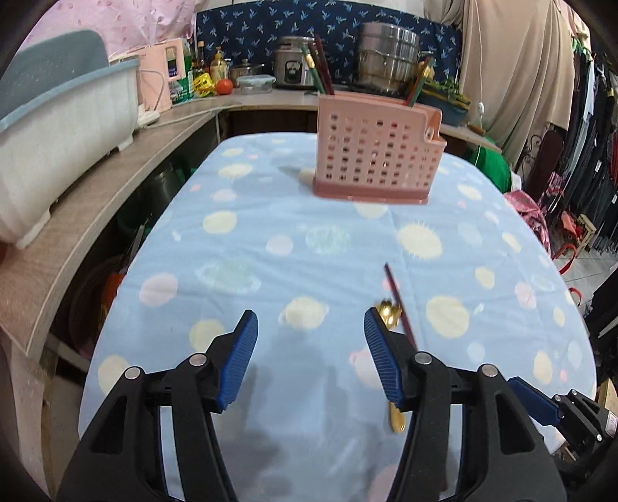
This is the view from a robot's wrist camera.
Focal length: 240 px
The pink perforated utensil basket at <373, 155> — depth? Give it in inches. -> About 11.3 in
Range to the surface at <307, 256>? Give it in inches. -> About 10.1 in
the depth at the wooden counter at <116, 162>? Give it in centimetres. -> About 28.9 cm
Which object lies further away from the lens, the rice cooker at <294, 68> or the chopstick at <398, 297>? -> The rice cooker
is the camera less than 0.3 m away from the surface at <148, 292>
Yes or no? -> Yes
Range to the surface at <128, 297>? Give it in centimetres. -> About 20.0 cm
